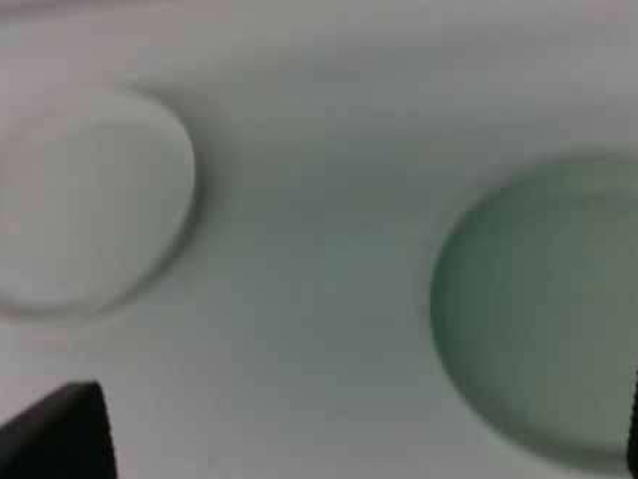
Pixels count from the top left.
Query: remaining fingertip advance to the green bowl at 619,302 in mm?
Result: 244 millimeters.
Query: gripper has to go left to reach the green bowl at 619,302? Yes or no?
Result: No.
Query: How far ahead along the tool axis is the white bowl at 69,201 from the TCP in mm?
Result: 356 millimeters.
Query: What lateral offset separates the white bowl at 69,201 from the gripper's fingertips in mm?
Result: Left 205 millimeters.
